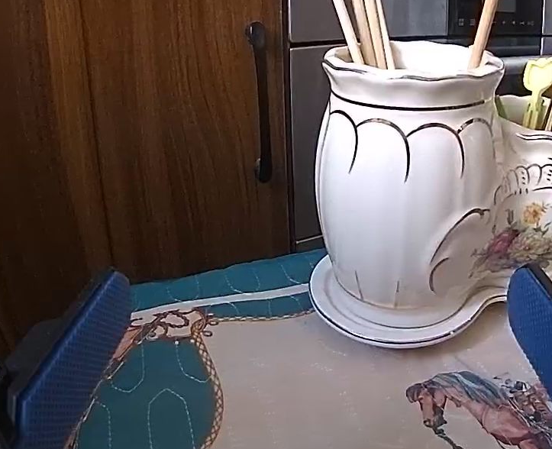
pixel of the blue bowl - No blue bowl in this image.
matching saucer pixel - (379, 334)
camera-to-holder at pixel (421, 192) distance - 188 millimeters.
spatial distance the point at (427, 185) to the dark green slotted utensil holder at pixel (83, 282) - Not found.
